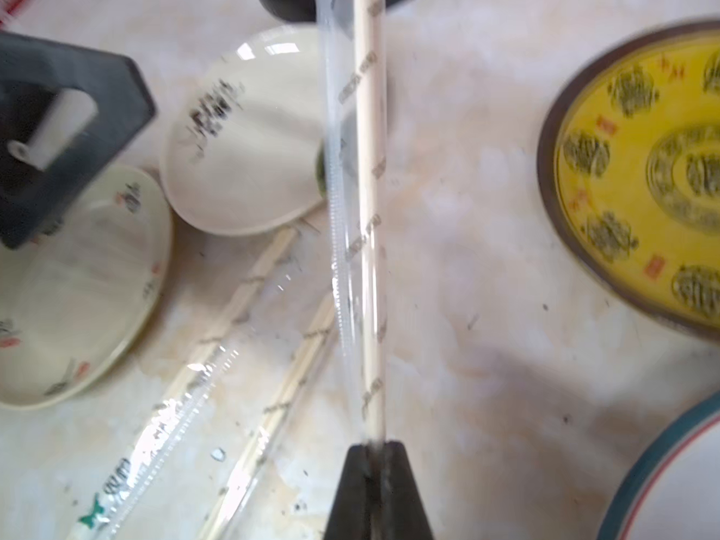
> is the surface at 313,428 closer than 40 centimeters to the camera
Yep
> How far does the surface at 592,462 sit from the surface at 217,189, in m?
0.247
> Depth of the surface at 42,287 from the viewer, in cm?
25.8
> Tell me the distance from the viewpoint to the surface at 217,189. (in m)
0.247
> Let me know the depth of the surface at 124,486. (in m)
0.192
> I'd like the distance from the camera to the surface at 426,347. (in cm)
17.8
